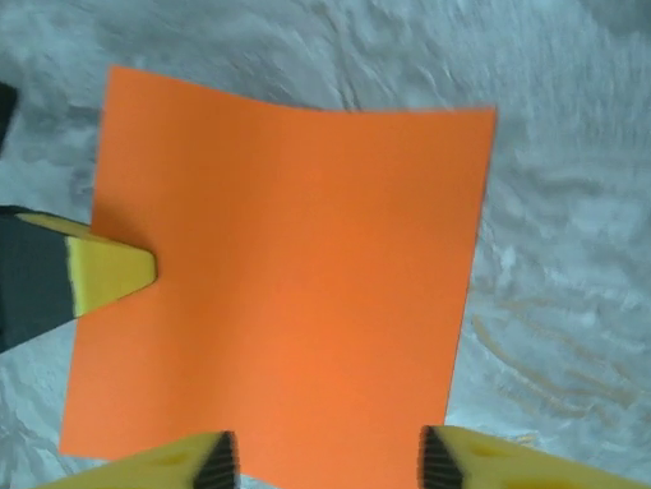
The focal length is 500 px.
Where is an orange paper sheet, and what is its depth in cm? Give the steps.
Position in the image: (309, 234)
Opposite edges: (241, 467), (301, 109)
Size in pixels = sqrt((301 - 241)^2 + (467 - 109)^2) = 363 px
True size ≈ 18.9 cm
Depth = focal length * true size / size in pixels = 500 * 18.9 / 363 = 26.0 cm
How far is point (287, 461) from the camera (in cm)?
24.6
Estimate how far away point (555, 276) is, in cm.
18.7
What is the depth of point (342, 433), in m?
0.230
